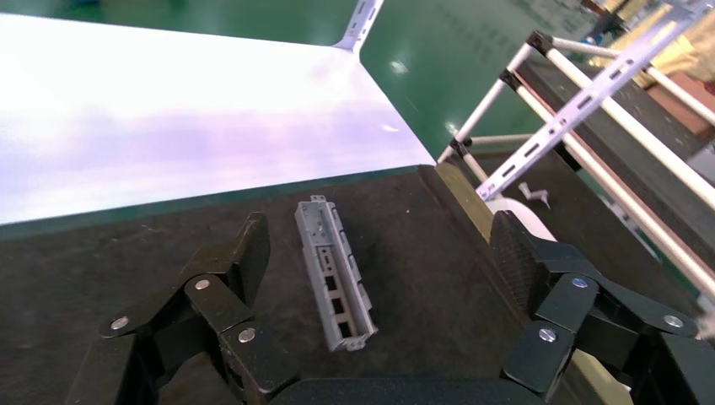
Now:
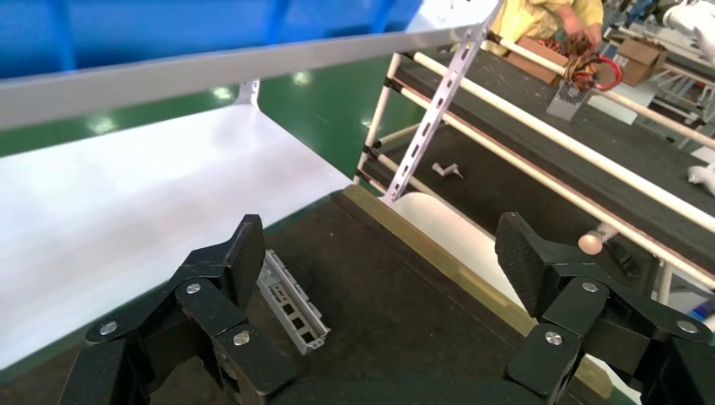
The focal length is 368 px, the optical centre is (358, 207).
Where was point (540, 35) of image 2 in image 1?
[700, 75]
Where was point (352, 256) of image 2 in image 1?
[426, 246]
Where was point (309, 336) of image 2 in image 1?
[346, 328]
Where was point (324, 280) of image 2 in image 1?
[384, 263]
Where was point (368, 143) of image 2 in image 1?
[458, 138]
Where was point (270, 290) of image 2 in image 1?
[315, 251]
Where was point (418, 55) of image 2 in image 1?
[554, 52]
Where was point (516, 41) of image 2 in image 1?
[668, 74]
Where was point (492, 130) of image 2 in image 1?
[617, 162]
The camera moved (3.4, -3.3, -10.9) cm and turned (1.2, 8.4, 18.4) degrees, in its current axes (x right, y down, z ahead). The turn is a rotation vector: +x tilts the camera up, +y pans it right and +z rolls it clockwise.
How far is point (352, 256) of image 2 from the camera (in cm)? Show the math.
Match in image 1: (426, 246)
Lens distortion: small
With the camera's turn undone = (426, 246) rotated by (-1.2, -8.4, -18.4) degrees = (382, 238)
Shift in x = 382 - 352 = 30 px
Pixels from centre = 382 - 358 = 24 px
Depth = (focal length × move right - pixels from centre × move ahead) / shift = (368 × 3.4 - 24 × (-10.9)) / 30 = (1251.2 - (-261.6)) / 30 = 1512.8 / 30 = 50.4 cm
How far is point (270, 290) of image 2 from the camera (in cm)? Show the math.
Match in image 1: (315, 251)
Lens distortion: small
With the camera's turn undone = (315, 251) rotated by (-1.2, -8.4, -18.4) degrees = (278, 280)
Shift in y = 280 - 290 = -10 px
Pixels from centre = 280 - 207 = 73 px
Depth = (focal length × move down - pixels from centre × move ahead) / shift = (368 × (-3.3) - 73 × (-10.9)) / (-10) = (-1214.4 - (-795.7)) / (-10) = -418.7 / (-10) = 41.9 cm
